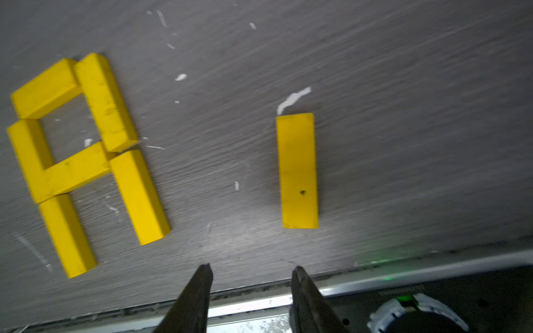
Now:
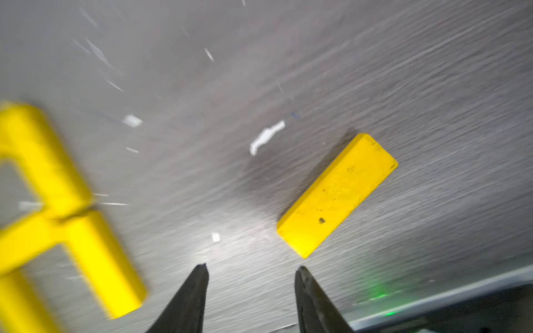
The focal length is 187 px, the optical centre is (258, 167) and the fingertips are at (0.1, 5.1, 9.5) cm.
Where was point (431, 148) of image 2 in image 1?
[443, 123]
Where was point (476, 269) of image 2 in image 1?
[482, 246]
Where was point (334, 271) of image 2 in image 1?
[340, 230]
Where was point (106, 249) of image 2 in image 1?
[144, 183]
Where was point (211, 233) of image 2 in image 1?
[232, 182]
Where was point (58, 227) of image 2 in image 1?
[107, 161]
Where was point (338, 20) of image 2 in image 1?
[369, 2]
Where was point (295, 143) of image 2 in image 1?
[318, 108]
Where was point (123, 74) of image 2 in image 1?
[177, 35]
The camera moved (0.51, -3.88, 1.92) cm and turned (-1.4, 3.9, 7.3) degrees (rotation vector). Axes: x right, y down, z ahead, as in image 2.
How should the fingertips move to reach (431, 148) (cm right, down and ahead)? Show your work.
Match in image 1: (443, 123)
Lens distortion: small
Without the rotation = (443, 123) rotated by (1.4, -3.9, -7.3) degrees = (414, 100)
Shift in y = 100 − 148 = -48 px
Pixels from centre = 100 − 167 = -67 px
Depth = (focal length × move down − pixels from centre × move ahead) ÷ shift = (187 × (-3.88) − (-67) × 1.92) ÷ (-48) = (-725.56 − (-128.64)) ÷ (-48) = -596.92 ÷ (-48) = 12.4 cm
Right of the camera = (x − centre x) × depth ÷ focal length = (431 − 258) × 12.4 ÷ 187 = 11.5 cm
Down from the camera = (y − centre y) × depth ÷ focal length = (148 − 167) × 12.4 ÷ 187 = -1.3 cm
Offset = (right, down, depth) − fingertips = (11.5, -1.3, 12.4) − (0.1, 5.1, 9.5) = (11.4, -6.4, 2.9) cm
Between the fingers? no
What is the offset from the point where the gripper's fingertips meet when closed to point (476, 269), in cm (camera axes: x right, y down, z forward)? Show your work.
Match in image 1: (482, 246)
Lens distortion: small
Without the rotation = (482, 246) rotated by (1.4, -3.9, -7.3) degrees = (459, 209)
Shift in y = 209 − 269 = -60 px
Pixels from centre = 209 − 167 = 42 px
Depth = (focal length × move down − pixels from centre × move ahead) ÷ shift = (187 × (-3.88) − 42 × 1.92) ÷ (-60) = (-725.56 − 80.64) ÷ (-60) = -806.2 ÷ (-60) = 13.4 cm
Right of the camera ≈ 15.7 cm
Down from the camera ≈ 6.8 cm
Offset = (right, down, depth) − fingertips = (15.7, 6.8, 13.4) − (0.1, 5.1, 9.5) = (15.6, 1.7, 3.9) cm
Between the fingers? no
